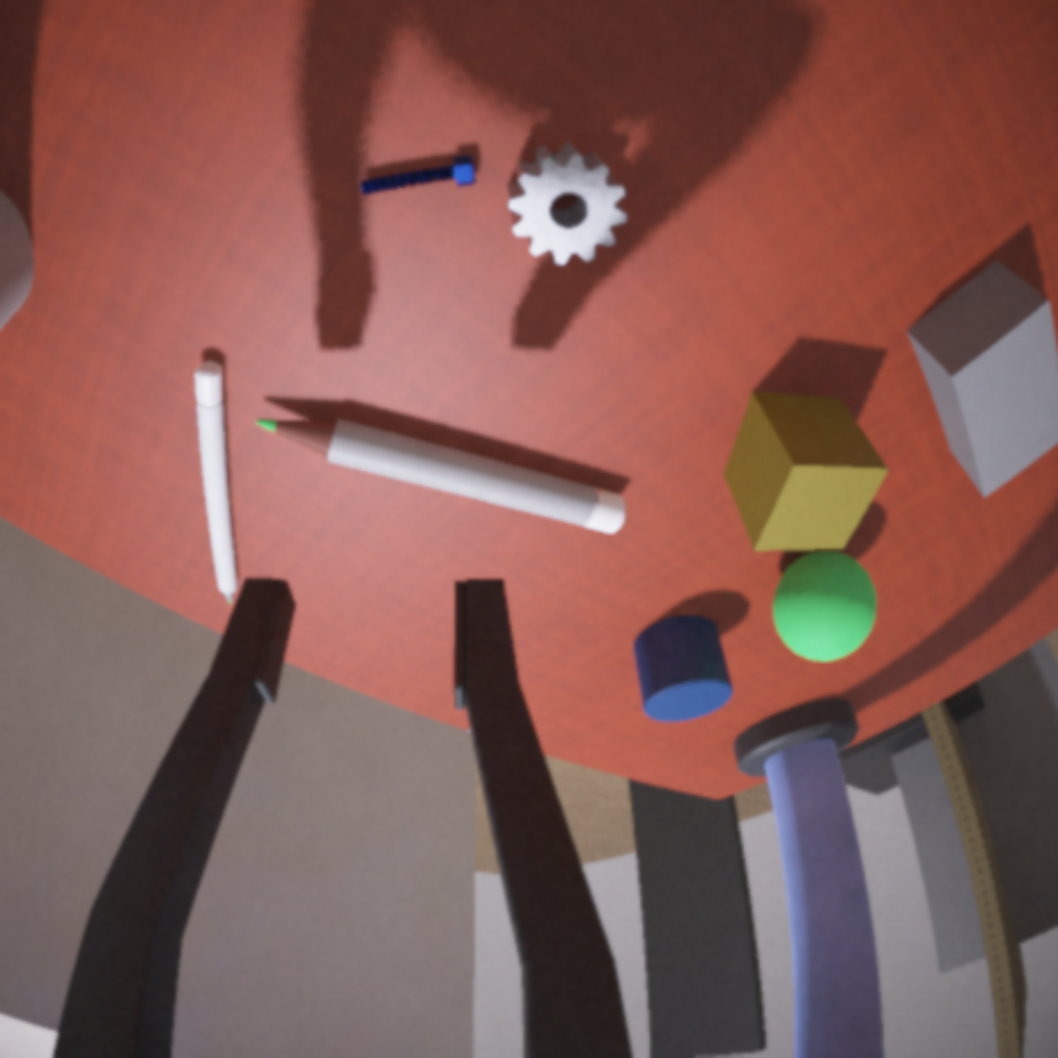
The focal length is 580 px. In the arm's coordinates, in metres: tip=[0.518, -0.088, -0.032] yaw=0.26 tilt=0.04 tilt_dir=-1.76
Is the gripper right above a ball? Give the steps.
Ball: at (825, 604)
Going straight down, the gripper lands at: (393, 462)
Gap right in the image ~ 0.147 m
Gap up in the image ~ -0.046 m
Image right, in the arm's axes = (cos(yaw), sin(yaw)) = (cos(0.26), sin(0.26)) = (0.966, 0.257)
Image up, in the arm's axes = (-sin(yaw), cos(yaw)) = (-0.257, 0.966)
Move = gap right * image right + gap up * image up = 0.147 * (0.966, 0.257) + (-0.046) * (-0.257, 0.966) = (0.154, -0.007) m
New position = tip + move = (0.518, -0.088) + (0.154, -0.007) = (0.672, -0.095) m
Distance to move = sqrt(0.154**2 + (-0.007)**2) = 0.154 m
Lined up (within 0.02 m)? 0.154 >= 0.02, so no
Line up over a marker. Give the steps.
Marker: at (455, 471)
Going straight down, the gripper lands at: (393, 462)
Gap right in the image ~ 0.017 m
Gap up in the image ~ -0.005 m
Image right, in the arm's axes = (cos(yaw), sin(yaw)) = (cos(0.26), sin(0.26)) = (0.966, 0.257)
Image up, in the arm's axes = (-sin(yaw), cos(yaw)) = (-0.257, 0.966)
Move = gap right * image right + gap up * image up = 0.017 * (0.966, 0.257) + (-0.005) * (-0.257, 0.966) = (0.018, 0.000) m
New position = tip + move = (0.518, -0.088) + (0.018, 0.000) = (0.536, -0.088) m
Distance to move = sqrt(0.018**2 + 0.000**2) = 0.018 m
Lined up before the move (within 0.02 m)? 0.018 < 0.02, so yes
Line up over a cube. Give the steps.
Cube: at (802, 471)
Going straight down, the gripper lands at: (393, 462)
Gap right in the image ~ 0.107 m
Gap up in the image ~ 0.017 m
Image right, in the arm's axes = (cos(yaw), sin(yaw)) = (cos(0.26), sin(0.26)) = (0.966, 0.257)
Image up, in the arm's axes = (-sin(yaw), cos(yaw)) = (-0.257, 0.966)
Move = gap right * image right + gap up * image up = 0.107 * (0.966, 0.257) + 0.017 * (-0.257, 0.966) = (0.099, 0.044) m
New position = tip + move = (0.518, -0.088) + (0.099, 0.044) = (0.617, -0.044) m
Distance to move = sqrt(0.099**2 + 0.044**2) = 0.108 m
Lined up before the move (within 0.02 m)? 0.108 >= 0.02, so no
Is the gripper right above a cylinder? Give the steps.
Cylinder: at (682, 668)
Going straight down, the gripper lands at: (393, 462)
Gap right in the image ~ 0.106 m
Gap up in the image ~ -0.094 m
Image right, in the arm's axes = (cos(yaw), sin(yaw)) = (cos(0.26), sin(0.26)) = (0.966, 0.257)
Image up, in the arm's axes = (-sin(yaw), cos(yaw)) = (-0.257, 0.966)
Move = gap right * image right + gap up * image up = 0.106 * (0.966, 0.257) + (-0.094) * (-0.257, 0.966) = (0.127, -0.064) m
New position = tip + move = (0.518, -0.088) + (0.127, -0.064) = (0.645, -0.152) m
Distance to move = sqrt(0.127**2 + (-0.064)**2) = 0.142 m
Lined up (within 0.02 m)? 0.142 >= 0.02, so no
